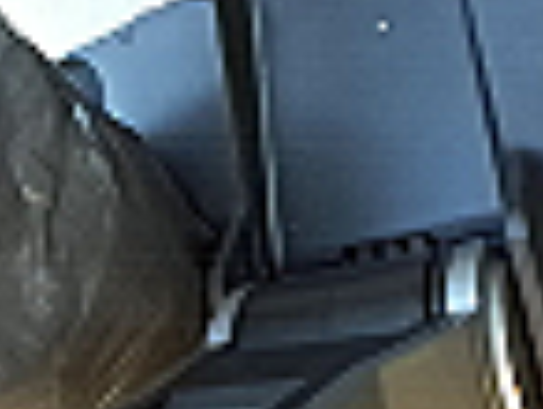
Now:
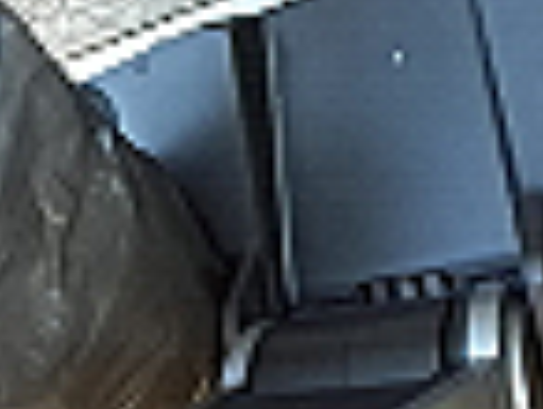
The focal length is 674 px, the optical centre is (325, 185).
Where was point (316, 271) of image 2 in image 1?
[301, 236]
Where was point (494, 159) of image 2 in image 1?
[480, 129]
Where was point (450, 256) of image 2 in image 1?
[434, 219]
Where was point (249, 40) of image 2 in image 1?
[234, 10]
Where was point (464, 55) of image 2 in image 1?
[450, 25]
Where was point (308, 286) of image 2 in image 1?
[293, 250]
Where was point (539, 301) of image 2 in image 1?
[518, 254]
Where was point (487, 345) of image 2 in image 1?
[465, 301]
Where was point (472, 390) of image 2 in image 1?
[450, 338]
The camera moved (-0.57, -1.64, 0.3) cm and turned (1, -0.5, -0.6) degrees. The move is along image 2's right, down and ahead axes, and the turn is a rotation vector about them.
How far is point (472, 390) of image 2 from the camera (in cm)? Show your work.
Same point in image 1: (450, 338)
Lens distortion: small
With the camera's turn undone = (450, 338) rotated by (-1, 0.5, 0.6) degrees = (455, 352)
Disparity in y = 352 − 390 = -38 px
Pixels from centre = 352 − 185 = 167 px
Depth = (focal length × move down − pixels from centre × move ahead) ÷ disparity = (674 × (-1.64) − 167 × 0.3) ÷ (-38) = (-1105.36 − 50.1) ÷ (-38) = -1155.46 ÷ (-38) = 30.4 cm
